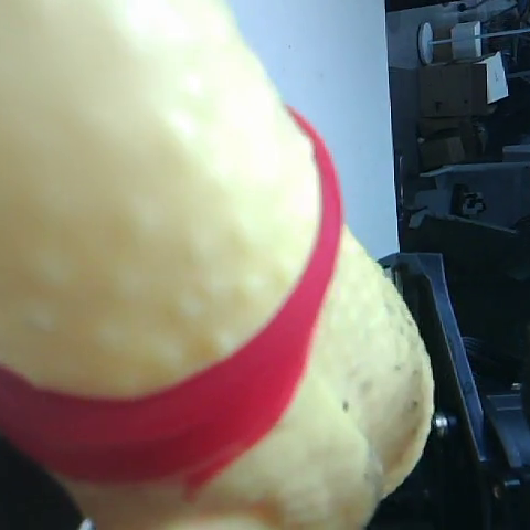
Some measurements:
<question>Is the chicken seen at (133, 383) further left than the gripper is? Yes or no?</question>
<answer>yes</answer>
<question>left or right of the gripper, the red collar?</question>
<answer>left</answer>
